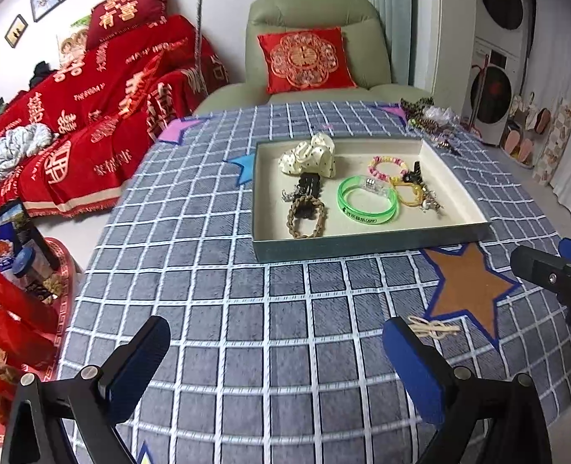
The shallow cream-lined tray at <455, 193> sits 31.4cm from the camera.
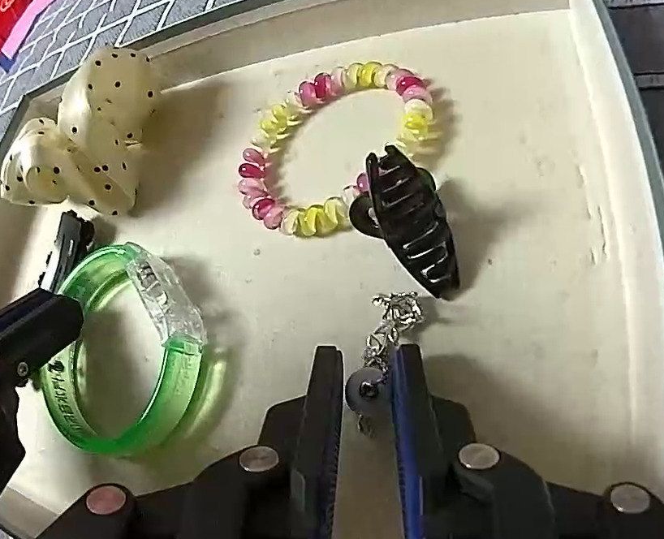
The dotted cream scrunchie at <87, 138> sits 17.2cm from the camera.
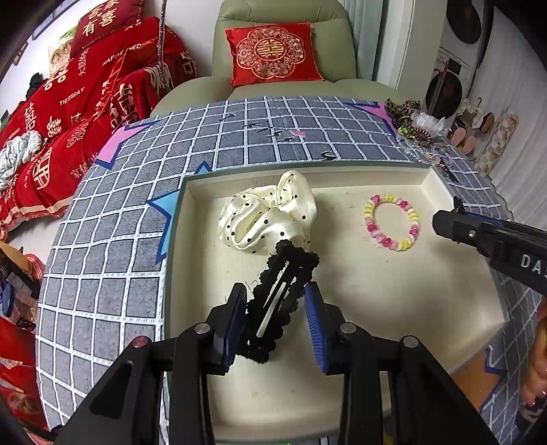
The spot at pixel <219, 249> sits 17.4cm from the camera.
